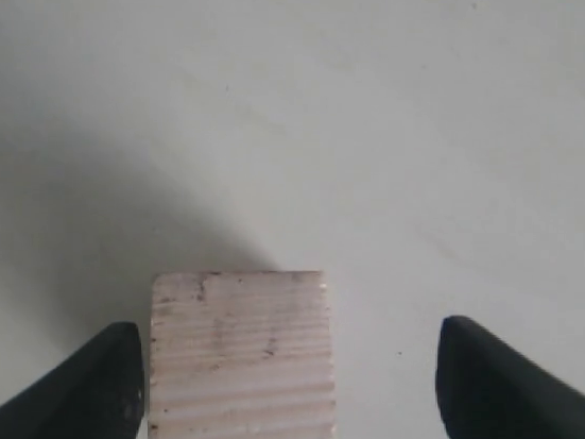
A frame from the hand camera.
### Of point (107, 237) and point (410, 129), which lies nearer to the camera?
Point (107, 237).

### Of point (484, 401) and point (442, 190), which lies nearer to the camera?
Point (484, 401).

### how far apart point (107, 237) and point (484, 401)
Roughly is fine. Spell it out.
Fifteen centimetres.

